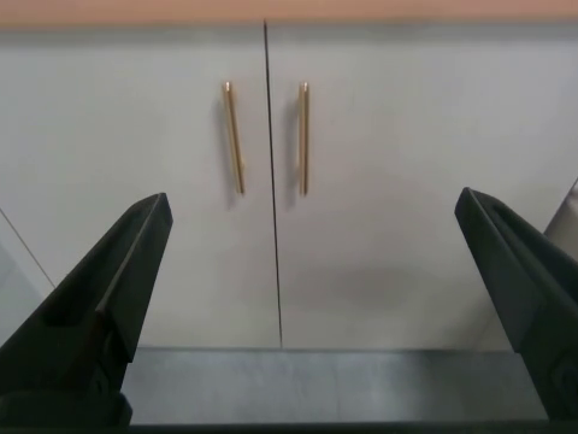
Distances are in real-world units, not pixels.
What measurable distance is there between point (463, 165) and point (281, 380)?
1.924ft

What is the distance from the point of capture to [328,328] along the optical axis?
0.704 meters

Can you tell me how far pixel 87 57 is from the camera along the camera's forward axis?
373 millimetres

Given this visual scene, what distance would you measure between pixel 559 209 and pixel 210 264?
1.605ft

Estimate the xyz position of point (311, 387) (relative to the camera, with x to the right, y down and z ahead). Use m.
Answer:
(0.047, 0.357, 0.813)

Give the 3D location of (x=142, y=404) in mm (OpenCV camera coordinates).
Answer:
(-306, 393, 809)

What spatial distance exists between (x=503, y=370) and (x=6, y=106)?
0.985 metres

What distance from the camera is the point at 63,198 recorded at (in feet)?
1.634

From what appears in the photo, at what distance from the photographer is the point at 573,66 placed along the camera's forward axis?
0.381m

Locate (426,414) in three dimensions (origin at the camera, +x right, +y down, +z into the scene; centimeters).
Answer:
(28.1, 40.1, 78.6)

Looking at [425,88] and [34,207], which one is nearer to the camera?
[425,88]

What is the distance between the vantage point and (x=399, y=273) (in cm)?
59.8

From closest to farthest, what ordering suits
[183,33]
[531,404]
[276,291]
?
1. [183,33]
2. [276,291]
3. [531,404]

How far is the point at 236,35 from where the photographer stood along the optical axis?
0.358m

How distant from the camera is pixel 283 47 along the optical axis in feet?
1.201

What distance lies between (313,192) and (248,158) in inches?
3.64

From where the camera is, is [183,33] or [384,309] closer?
[183,33]

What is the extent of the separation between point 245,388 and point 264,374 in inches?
1.94

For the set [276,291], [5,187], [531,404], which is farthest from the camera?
[531,404]

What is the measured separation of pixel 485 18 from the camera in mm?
349

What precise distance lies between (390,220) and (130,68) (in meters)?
0.355

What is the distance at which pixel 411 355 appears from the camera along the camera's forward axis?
2.814ft

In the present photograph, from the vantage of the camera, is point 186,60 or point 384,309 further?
point 384,309
